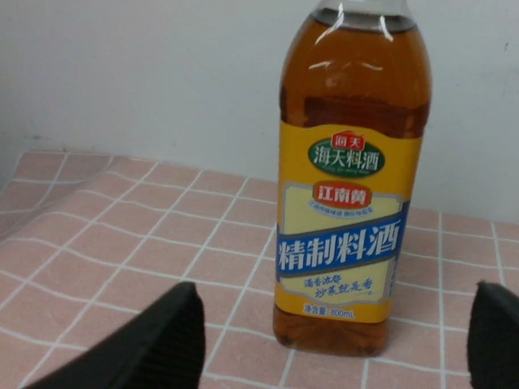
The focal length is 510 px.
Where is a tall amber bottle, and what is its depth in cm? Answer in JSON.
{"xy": [356, 75], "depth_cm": 22.9}
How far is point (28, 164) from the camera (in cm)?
53.4
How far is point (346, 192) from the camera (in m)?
0.26
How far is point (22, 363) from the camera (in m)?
0.31
